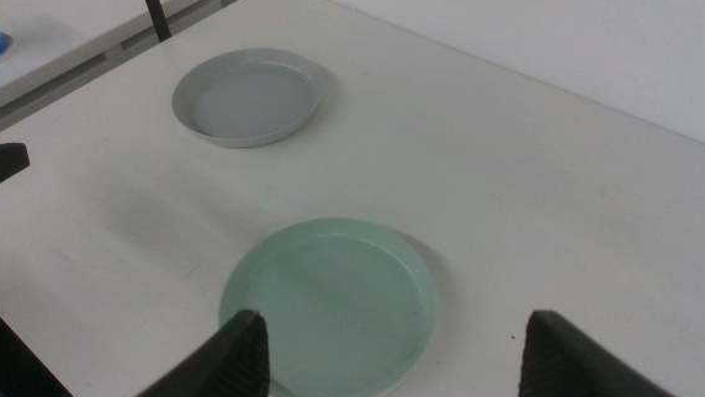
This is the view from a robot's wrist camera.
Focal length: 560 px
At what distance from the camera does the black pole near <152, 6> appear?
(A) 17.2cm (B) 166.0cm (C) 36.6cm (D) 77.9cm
(D)
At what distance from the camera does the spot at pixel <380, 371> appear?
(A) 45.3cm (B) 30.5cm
(A)
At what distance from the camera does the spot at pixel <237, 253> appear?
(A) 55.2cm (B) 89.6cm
(A)
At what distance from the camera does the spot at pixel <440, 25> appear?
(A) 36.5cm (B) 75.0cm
(B)
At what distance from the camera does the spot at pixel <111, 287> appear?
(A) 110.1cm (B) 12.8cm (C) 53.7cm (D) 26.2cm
(C)
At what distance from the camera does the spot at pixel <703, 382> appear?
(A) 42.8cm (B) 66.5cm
(A)
